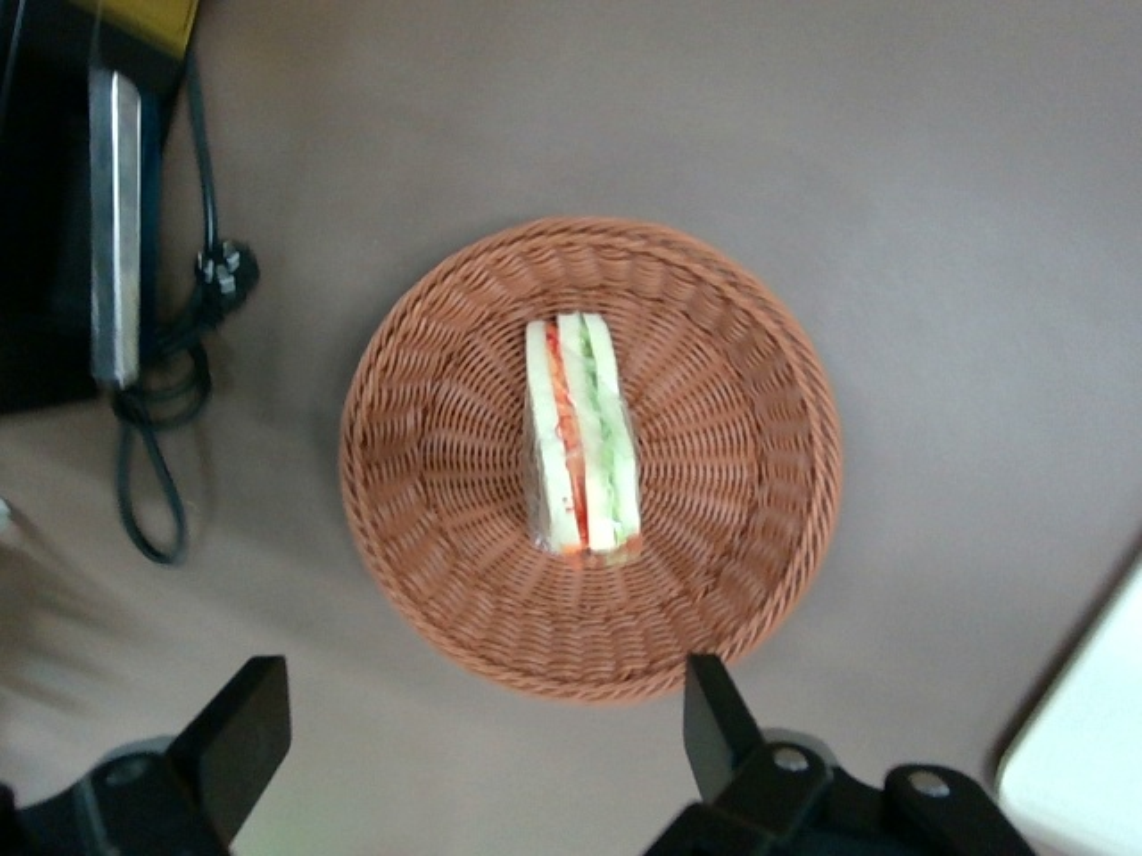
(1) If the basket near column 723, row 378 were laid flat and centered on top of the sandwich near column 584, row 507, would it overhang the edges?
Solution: yes
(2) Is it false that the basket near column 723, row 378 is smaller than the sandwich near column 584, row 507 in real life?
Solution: yes
